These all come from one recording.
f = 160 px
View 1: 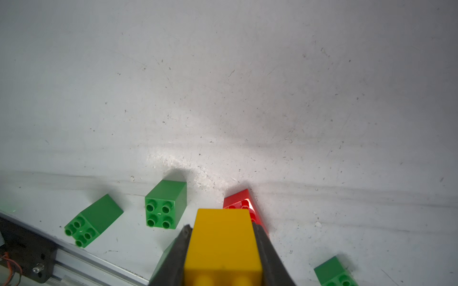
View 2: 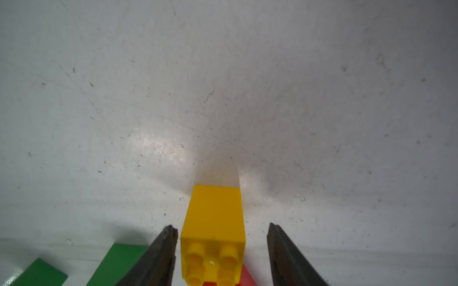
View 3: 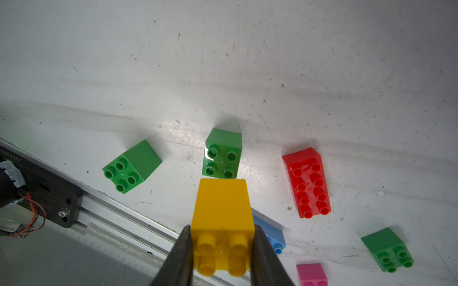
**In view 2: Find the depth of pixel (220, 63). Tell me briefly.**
Close to 8.2 centimeters.

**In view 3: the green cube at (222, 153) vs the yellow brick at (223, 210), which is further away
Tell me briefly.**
It's the green cube.

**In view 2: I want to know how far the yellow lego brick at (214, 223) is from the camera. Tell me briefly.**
8.7 centimeters or so.

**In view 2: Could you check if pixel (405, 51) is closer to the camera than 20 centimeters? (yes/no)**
Yes.

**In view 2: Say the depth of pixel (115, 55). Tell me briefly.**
The depth is 8.1 centimeters.

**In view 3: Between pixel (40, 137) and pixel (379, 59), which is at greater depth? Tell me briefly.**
pixel (40, 137)

